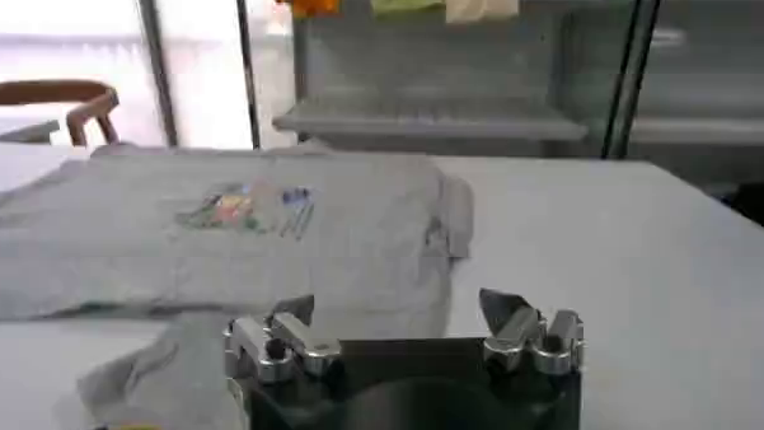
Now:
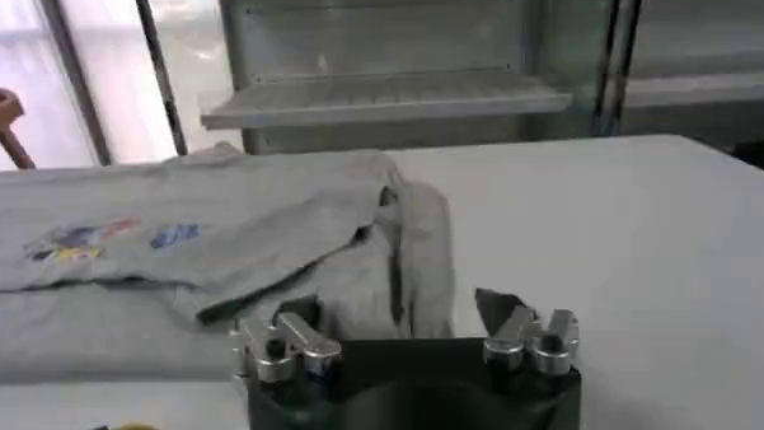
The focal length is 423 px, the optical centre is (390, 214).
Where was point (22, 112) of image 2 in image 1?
[117, 103]
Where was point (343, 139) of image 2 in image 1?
[385, 148]
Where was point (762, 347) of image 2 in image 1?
[640, 274]
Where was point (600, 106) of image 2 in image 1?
[609, 138]
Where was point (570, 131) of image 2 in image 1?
[584, 158]
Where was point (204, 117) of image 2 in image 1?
[274, 120]
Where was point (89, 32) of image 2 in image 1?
[176, 40]
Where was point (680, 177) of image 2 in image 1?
[639, 191]
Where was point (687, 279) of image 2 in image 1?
[615, 243]
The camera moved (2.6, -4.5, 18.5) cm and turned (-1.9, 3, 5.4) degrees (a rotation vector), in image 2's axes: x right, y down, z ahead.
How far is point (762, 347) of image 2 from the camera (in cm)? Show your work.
Same point in image 1: (640, 274)
Lens distortion: small
Without the rotation = (640, 274) rotated by (1.9, -3, -5.4) degrees = (614, 236)
Shift in x = 614 - 762 = -148 px
Pixels from centre = 614 - 390 = 224 px
Depth = (focal length × move right - pixels from centre × move ahead) / shift = (423 × 2.6 - 224 × 18.5) / (-148) = (1099.8 - 4144) / (-148) = -3044.2 / (-148) = 20.6 cm
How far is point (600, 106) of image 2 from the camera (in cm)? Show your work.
Same point in image 1: (609, 138)
Lens distortion: small
Without the rotation = (609, 138) rotated by (1.9, -3, -5.4) degrees = (575, 107)
Shift in x = 575 - 600 = -25 px
Pixels from centre = 575 - 390 = 185 px
Depth = (focal length × move right - pixels from centre × move ahead) / shift = (423 × 2.6 - 185 × 18.5) / (-25) = (1099.8 - 3422.5) / (-25) = -2322.7 / (-25) = 92.9 cm
